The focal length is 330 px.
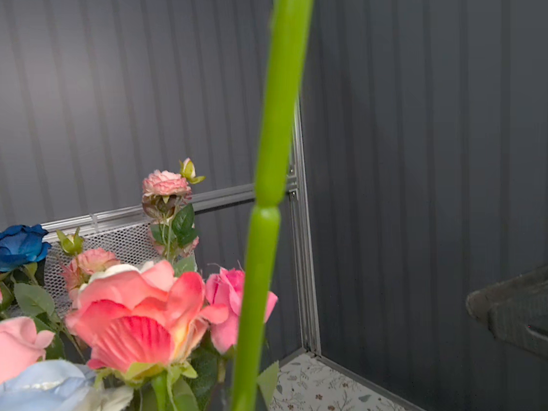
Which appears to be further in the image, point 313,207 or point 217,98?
point 313,207

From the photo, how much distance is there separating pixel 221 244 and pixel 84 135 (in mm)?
371

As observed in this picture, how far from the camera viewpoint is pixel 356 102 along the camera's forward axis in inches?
29.93

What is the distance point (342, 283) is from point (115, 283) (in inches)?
30.84

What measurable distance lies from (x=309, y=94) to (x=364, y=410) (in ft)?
2.25

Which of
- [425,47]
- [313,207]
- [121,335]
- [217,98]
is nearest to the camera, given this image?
[121,335]

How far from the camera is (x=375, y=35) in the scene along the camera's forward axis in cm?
70.4

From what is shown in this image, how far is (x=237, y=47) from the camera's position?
0.78m

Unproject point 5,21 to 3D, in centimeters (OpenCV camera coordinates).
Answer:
(-42.5, -27.2, 47.8)

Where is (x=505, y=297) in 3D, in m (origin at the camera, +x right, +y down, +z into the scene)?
(0.150, 0.057, 0.236)

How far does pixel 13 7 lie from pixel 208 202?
464 millimetres

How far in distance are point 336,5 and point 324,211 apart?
17.43 inches

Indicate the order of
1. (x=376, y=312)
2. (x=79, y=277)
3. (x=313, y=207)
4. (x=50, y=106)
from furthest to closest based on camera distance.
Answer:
1. (x=313, y=207)
2. (x=376, y=312)
3. (x=50, y=106)
4. (x=79, y=277)

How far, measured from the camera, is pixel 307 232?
93.2cm

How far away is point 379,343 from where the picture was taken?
833mm

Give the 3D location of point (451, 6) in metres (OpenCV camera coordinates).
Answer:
(0.292, -0.312, 0.602)

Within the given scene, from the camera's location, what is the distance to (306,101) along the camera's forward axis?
0.86 m

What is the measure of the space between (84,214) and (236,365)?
0.61 meters

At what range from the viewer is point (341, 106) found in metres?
0.79

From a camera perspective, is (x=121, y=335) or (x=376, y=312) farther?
(x=376, y=312)

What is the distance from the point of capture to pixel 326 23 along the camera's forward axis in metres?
0.78

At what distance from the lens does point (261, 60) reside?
0.83 metres

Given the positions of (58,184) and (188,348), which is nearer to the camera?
(188,348)
